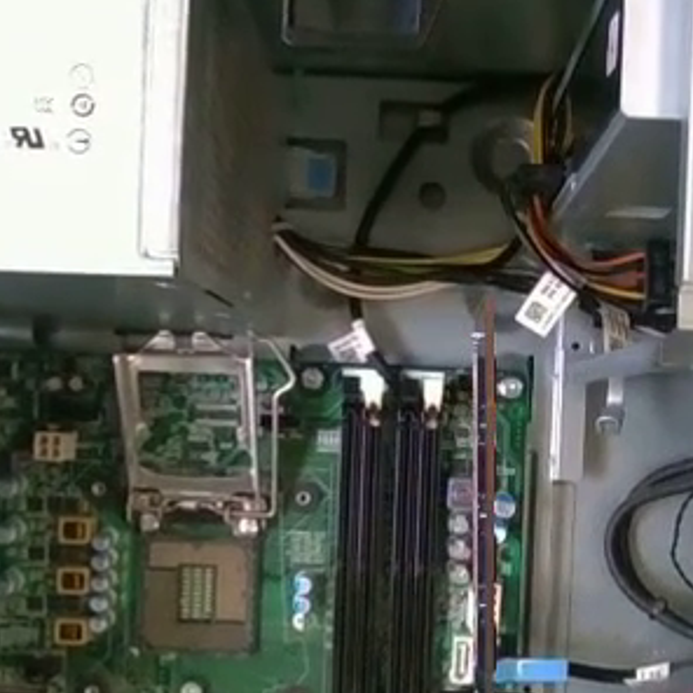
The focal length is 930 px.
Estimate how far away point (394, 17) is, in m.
0.197
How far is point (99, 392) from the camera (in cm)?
33.5
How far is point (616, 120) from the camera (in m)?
0.203
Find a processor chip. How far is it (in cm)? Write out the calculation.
Position in the image: (195, 579)
Endpoints: (142, 592), (254, 596)
Size in the image = sqrt((254 - 142)**2 + (596 - 592)**2) = 112 px
Physical size ~ 4.1 cm
Distance = focal length * physical size / size in the image = 930 * 4.1 / 112 = 34.0 cm
